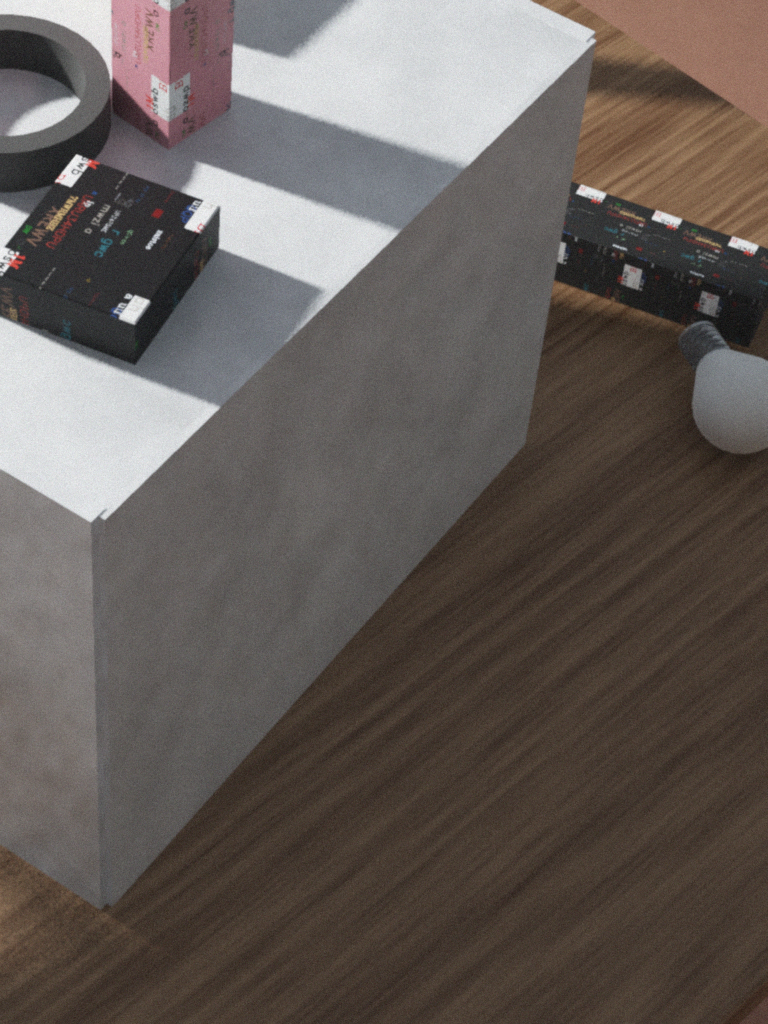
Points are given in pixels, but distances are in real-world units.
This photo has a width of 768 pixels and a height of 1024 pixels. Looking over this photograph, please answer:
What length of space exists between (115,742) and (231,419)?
0.563 feet

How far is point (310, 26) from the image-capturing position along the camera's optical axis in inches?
48.55

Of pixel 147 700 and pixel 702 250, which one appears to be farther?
pixel 702 250

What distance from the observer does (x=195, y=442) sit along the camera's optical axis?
41.68 inches

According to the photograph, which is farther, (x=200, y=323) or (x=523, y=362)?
(x=523, y=362)

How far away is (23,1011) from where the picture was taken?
1209 millimetres

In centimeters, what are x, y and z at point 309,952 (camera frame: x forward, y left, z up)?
(124.2, 3.7, -22.1)

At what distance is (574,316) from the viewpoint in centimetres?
154.8

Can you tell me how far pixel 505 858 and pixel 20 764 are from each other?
262 mm

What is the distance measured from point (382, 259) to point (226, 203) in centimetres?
7.7

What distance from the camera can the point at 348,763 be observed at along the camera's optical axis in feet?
4.32

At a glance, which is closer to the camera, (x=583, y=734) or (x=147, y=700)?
(x=147, y=700)

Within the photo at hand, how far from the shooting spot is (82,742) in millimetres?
1144

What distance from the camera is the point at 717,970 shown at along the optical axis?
1253mm

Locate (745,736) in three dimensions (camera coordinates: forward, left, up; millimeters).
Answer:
(1348, -197, -122)

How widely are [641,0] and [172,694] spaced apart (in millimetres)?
1808

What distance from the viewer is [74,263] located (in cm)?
107.5
